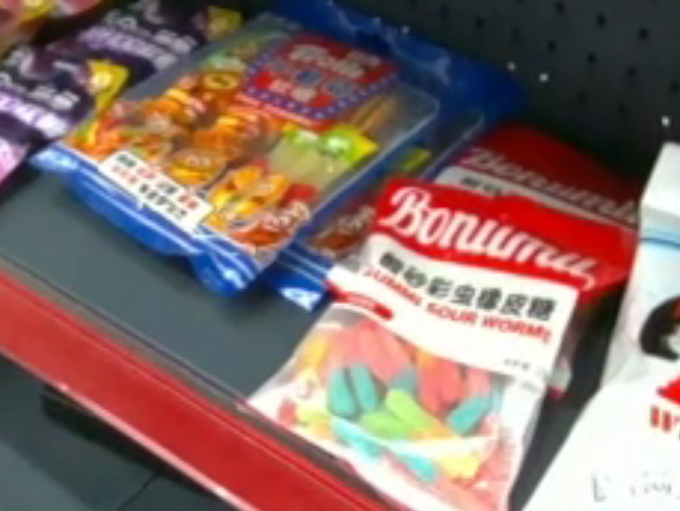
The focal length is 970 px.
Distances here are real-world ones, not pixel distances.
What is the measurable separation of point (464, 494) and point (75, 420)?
0.593 meters

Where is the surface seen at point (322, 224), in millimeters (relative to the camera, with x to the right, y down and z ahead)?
(-10, -16, 516)

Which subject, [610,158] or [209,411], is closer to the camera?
[209,411]

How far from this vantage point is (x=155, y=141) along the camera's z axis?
0.542m

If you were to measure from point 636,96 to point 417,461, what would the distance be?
0.930 ft

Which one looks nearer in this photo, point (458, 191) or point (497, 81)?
point (458, 191)

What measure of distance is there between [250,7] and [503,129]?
0.221 meters

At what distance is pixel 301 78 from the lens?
59.0cm

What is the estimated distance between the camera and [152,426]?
0.469 m

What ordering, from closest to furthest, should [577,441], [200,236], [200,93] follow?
[577,441], [200,236], [200,93]

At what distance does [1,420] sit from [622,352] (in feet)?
2.210

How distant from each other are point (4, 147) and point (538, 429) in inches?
13.46

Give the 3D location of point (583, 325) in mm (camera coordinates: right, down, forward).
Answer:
(108, 32, 450)

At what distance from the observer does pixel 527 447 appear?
16.31 inches

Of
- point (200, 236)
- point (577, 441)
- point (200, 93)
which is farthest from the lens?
point (200, 93)

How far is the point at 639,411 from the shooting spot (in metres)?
0.412

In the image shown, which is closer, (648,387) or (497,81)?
(648,387)

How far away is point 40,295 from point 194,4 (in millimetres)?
294

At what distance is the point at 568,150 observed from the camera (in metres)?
0.601

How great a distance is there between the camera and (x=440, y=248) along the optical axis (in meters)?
0.469

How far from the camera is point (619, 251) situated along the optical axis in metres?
0.472

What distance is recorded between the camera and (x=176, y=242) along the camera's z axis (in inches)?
19.31

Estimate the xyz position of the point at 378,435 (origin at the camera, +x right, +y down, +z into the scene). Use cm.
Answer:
(1.6, 7.7, 42.0)
